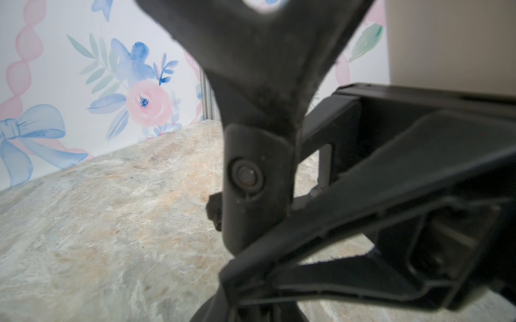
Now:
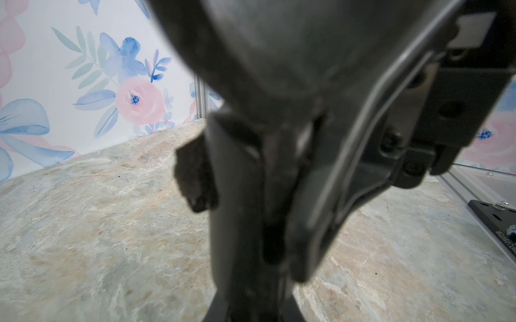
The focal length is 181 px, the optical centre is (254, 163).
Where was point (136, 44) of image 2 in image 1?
[145, 49]
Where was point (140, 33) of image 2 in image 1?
[149, 37]
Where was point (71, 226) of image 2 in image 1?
[90, 226]
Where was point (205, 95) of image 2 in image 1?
[211, 95]
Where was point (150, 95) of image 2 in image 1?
[158, 98]
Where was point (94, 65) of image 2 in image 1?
[106, 70]
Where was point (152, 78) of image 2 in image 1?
[160, 81]
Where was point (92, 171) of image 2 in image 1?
[106, 172]
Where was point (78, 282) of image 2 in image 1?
[100, 278]
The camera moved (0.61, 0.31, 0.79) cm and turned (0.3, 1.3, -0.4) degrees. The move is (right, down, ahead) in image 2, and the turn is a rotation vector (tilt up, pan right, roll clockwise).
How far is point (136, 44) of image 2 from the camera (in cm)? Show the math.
In image 1: (145, 49)
Lens distortion: small, but non-square pixels can throw off triangulation
Depth ≈ 47.7 cm
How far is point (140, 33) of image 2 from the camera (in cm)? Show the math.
In image 1: (149, 37)
Lens distortion: small, but non-square pixels can throw off triangulation
Depth ≈ 48.0 cm
